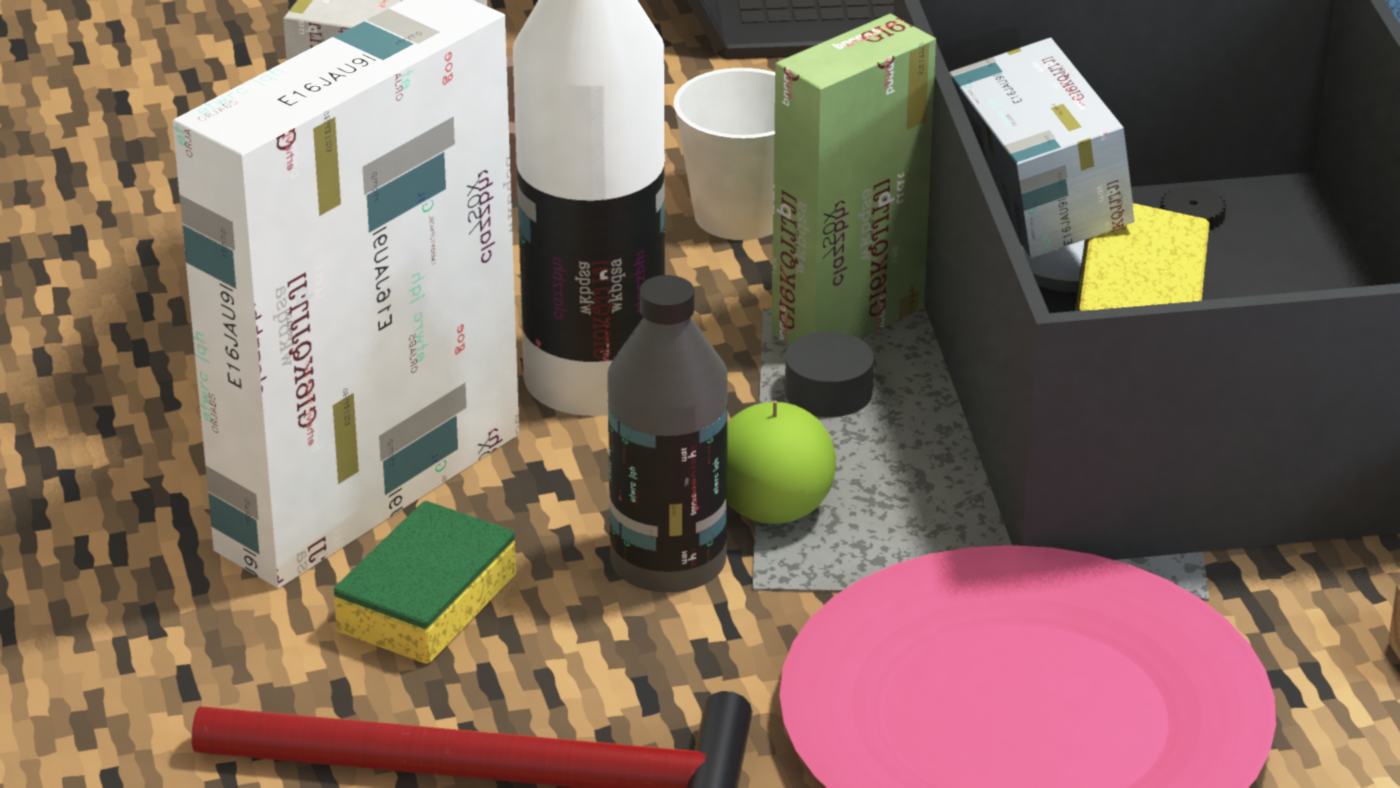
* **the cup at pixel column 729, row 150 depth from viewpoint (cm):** 232
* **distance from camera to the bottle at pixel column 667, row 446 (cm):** 201
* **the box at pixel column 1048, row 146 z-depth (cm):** 221
